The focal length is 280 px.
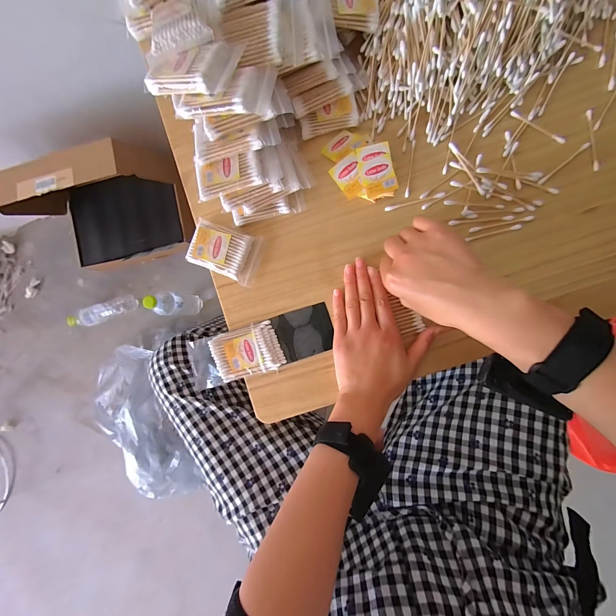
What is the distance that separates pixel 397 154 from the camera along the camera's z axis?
0.355 meters

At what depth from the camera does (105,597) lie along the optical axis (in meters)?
1.027

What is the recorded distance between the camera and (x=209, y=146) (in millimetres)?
302

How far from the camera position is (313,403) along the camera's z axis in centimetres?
35.8

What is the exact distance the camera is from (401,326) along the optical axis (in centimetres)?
34.8

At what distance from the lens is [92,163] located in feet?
2.016

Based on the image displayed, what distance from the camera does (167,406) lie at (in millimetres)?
419

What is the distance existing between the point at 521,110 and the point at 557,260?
0.607 ft

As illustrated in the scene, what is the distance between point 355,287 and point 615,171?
33.5 cm

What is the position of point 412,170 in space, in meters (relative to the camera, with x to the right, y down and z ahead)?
(0.130, -0.171, 0.354)

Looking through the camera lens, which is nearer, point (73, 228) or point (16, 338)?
point (73, 228)

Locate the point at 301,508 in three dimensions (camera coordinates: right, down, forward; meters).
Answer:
(-0.005, 0.172, 0.244)

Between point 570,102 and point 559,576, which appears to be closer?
point 559,576

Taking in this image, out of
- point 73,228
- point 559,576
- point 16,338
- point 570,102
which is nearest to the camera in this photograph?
point 559,576

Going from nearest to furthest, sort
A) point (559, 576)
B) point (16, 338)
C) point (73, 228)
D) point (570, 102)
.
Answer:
point (559, 576) → point (570, 102) → point (73, 228) → point (16, 338)

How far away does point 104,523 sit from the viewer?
100.2cm

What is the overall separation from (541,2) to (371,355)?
403mm

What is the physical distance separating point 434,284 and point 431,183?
0.170 metres

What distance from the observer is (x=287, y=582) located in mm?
214

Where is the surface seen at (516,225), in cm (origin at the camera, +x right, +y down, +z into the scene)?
(24.8, -9.8, 33.9)

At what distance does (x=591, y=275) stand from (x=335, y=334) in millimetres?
311

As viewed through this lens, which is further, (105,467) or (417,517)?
(105,467)

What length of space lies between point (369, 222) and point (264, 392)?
0.254 m
